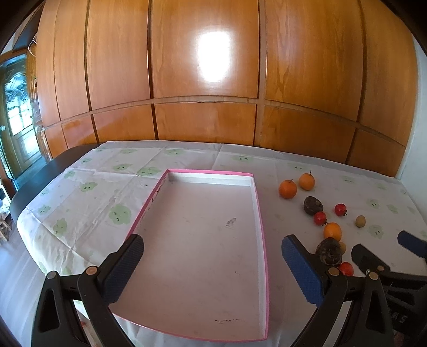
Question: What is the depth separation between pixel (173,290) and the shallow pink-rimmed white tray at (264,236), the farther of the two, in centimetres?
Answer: 4.4 centimeters

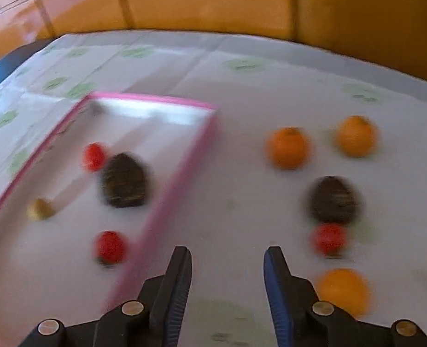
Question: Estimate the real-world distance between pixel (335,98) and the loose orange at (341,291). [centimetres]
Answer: 23.8 centimeters

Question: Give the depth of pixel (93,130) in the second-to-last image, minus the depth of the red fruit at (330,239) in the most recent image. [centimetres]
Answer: 47.3 centimeters

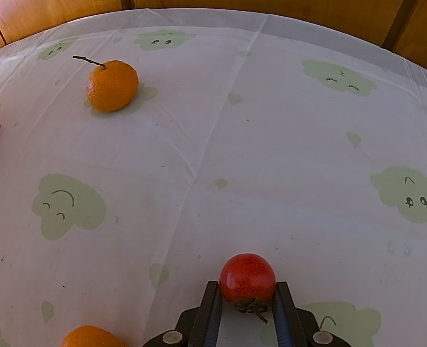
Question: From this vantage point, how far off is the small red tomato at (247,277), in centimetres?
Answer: 10.1 centimeters

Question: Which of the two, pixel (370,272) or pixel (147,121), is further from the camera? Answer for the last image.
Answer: pixel (147,121)

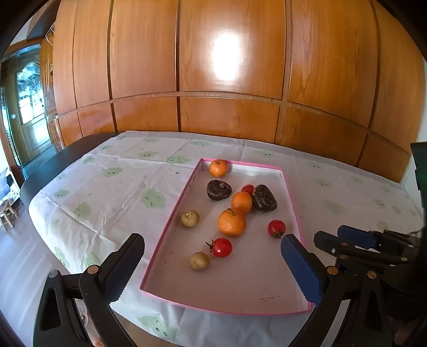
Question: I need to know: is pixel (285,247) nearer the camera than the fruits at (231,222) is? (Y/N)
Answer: Y

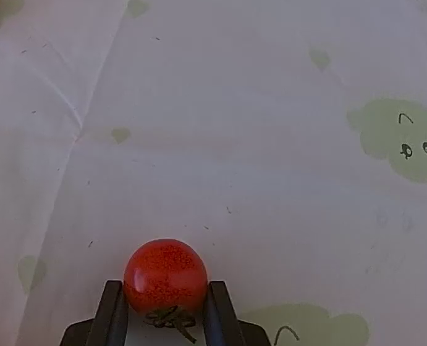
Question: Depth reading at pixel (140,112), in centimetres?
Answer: 14.9 centimeters

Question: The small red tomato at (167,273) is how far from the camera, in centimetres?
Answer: 10.7 centimeters

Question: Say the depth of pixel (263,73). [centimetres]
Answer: 16.7 centimeters

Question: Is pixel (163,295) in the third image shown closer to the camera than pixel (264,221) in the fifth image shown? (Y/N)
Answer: Y

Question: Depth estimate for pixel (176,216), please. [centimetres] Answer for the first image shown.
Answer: 27.3 centimeters

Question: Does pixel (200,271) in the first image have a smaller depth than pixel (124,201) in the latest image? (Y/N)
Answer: N

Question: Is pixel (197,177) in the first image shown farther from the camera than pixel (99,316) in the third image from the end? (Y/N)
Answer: Y

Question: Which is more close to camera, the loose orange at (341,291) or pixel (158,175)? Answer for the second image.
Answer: the loose orange at (341,291)

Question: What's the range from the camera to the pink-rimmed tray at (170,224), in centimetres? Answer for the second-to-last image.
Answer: 22.5 centimeters

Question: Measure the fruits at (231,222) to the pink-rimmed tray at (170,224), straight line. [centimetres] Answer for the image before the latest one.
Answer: 8.6 centimeters

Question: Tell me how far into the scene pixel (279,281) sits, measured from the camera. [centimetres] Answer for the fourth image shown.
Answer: 17.4 centimeters

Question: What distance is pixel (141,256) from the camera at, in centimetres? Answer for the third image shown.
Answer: 12.8 centimeters

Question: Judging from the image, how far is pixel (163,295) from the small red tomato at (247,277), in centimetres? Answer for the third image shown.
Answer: 4.6 centimeters

